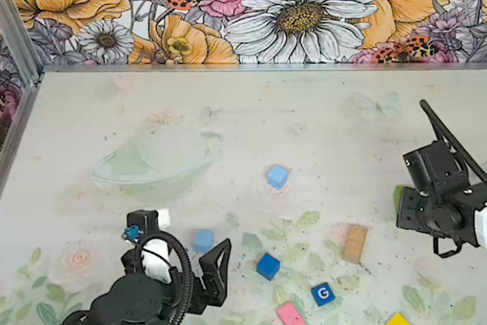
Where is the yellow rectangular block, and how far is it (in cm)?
(398, 321), 85.8 cm
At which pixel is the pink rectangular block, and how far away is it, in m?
(291, 314), 0.864 m
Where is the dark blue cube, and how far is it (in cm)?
(267, 266), 91.3 cm
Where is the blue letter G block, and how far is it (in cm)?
(322, 293), 88.3 cm
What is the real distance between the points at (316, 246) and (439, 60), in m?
0.602
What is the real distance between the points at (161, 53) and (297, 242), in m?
0.567
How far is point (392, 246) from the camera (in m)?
0.956
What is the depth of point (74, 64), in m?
1.281
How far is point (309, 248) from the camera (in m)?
0.951
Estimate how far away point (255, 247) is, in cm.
95.0
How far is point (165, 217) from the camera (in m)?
0.656
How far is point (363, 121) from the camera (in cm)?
114.5
